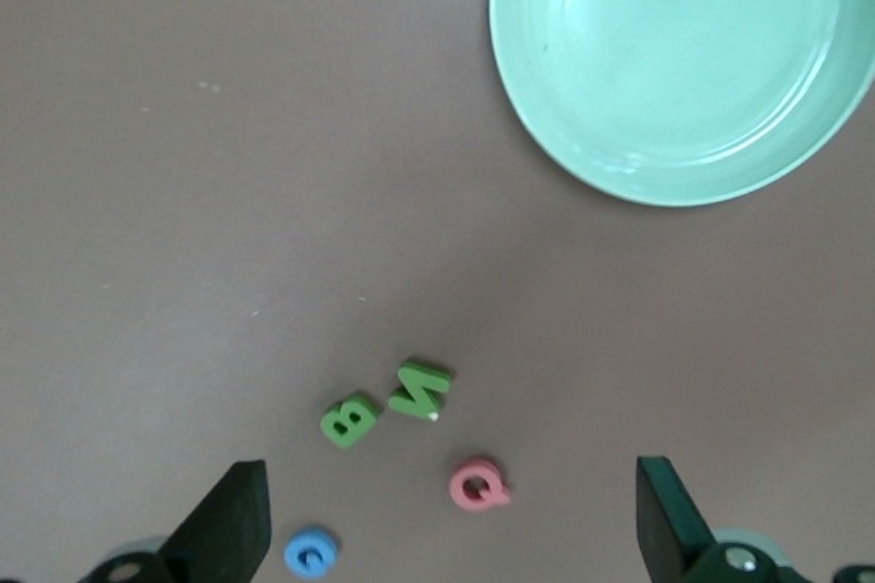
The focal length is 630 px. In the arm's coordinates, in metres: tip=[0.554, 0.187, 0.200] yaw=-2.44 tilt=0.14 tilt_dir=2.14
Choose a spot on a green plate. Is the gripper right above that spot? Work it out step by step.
Green plate: pixel (698, 23)
Going straight down, the gripper lands at: (477, 256)
Error right in the picture ~ 0.119 m
Error up in the picture ~ 0.126 m
Picture right, in the arm's axes = (cos(yaw), sin(yaw)) = (cos(-2.44), sin(-2.44)) = (-0.764, -0.645)
Picture up, in the arm's axes = (-sin(yaw), cos(yaw)) = (0.645, -0.764)
Move = error right * picture right + error up * picture up = 0.119 * (-0.764, -0.645) + 0.126 * (0.645, -0.764) = (-0.010, -0.173) m
Goal = tip + move = (0.554, 0.187) + (-0.010, -0.173) = (0.544, 0.014) m
Distance to move = sqrt((-0.010)**2 + (-0.173)**2) = 0.173 m
Lined up (within 0.02 m)? 0.173 >= 0.02, so no
